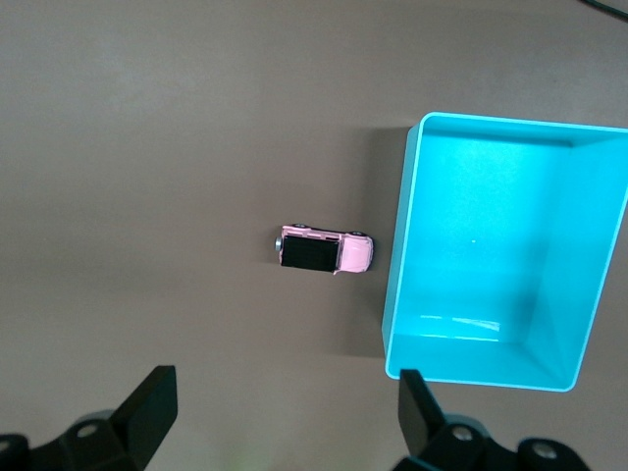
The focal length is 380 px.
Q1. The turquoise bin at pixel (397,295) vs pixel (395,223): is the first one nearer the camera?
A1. Yes.

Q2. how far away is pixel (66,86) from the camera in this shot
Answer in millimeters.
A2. 490

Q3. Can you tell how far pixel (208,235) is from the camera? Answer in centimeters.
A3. 53.6

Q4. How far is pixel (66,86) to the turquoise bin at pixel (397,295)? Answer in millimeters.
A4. 499

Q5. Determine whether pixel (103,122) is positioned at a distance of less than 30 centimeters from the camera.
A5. No.

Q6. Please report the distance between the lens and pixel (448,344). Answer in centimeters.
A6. 54.1

